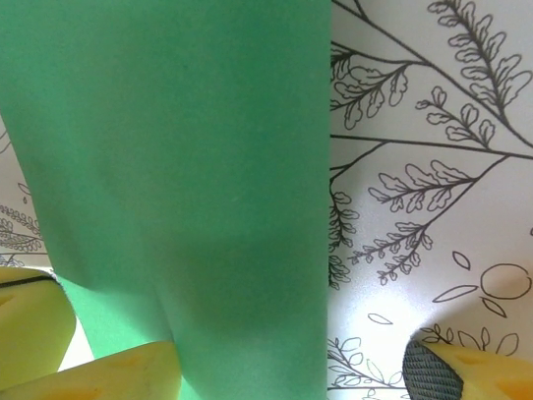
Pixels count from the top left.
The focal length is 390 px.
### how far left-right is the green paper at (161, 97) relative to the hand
2.3 centimeters to the left.

